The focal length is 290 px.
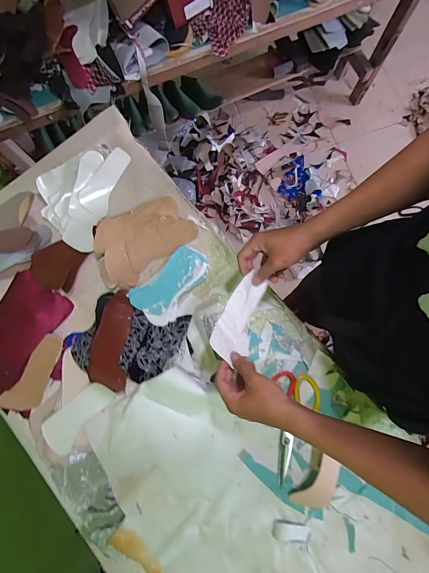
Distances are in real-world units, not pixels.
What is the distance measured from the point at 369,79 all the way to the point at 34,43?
4.491 ft

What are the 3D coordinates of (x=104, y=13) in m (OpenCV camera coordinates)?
(-0.310, -0.769, 0.829)

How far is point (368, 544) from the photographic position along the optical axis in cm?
55.2

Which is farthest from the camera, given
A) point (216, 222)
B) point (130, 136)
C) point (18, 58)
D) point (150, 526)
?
point (216, 222)

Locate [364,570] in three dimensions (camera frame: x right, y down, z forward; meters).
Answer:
(0.275, 0.521, 0.540)

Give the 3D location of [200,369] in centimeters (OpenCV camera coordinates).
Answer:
(-2.9, 17.2, 61.1)

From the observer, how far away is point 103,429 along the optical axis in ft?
1.94

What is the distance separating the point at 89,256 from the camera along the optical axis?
0.65 metres

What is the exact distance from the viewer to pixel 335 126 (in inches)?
60.65

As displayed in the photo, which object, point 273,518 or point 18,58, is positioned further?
point 18,58

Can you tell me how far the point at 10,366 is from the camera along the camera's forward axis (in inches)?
23.60

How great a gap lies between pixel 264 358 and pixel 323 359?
120mm

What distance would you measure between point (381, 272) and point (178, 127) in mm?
1435

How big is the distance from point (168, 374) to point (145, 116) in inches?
44.77

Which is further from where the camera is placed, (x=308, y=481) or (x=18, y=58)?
(x=18, y=58)

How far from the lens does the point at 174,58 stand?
889 mm

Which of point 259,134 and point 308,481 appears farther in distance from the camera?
point 259,134

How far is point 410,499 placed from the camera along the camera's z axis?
0.31m

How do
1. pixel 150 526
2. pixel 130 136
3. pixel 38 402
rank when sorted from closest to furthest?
1. pixel 150 526
2. pixel 38 402
3. pixel 130 136

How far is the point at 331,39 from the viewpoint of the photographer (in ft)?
3.79

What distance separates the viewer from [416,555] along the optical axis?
53.7 centimetres

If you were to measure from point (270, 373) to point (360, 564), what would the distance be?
37.3cm

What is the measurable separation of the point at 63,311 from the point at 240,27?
0.96 metres
